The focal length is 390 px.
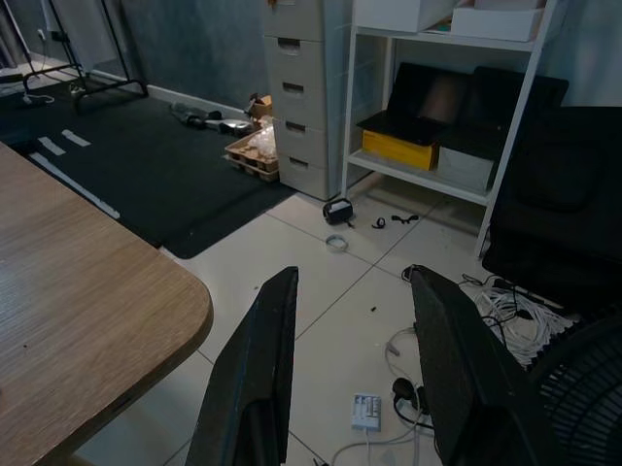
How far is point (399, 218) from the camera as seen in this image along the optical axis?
1439 millimetres

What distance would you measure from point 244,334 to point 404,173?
1262 mm

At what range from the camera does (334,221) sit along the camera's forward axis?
1.415 m

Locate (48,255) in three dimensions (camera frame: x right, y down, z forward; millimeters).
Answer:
(-173, 18, 259)

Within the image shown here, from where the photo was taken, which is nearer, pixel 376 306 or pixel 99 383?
pixel 99 383

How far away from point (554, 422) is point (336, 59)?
3.714ft

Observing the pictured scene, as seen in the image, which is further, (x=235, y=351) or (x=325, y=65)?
(x=325, y=65)

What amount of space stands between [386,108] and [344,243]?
1.786 feet

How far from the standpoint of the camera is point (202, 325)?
20.3 cm

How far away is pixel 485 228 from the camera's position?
3.903 feet

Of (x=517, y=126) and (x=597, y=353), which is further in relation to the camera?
(x=517, y=126)

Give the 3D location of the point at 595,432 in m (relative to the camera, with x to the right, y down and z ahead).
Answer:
(0.266, 0.192, 0.374)

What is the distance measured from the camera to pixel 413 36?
1.086 metres

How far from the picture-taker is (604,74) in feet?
3.463

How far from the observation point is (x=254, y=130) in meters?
1.953

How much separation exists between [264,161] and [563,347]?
1.353 metres

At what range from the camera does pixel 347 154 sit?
1376 mm
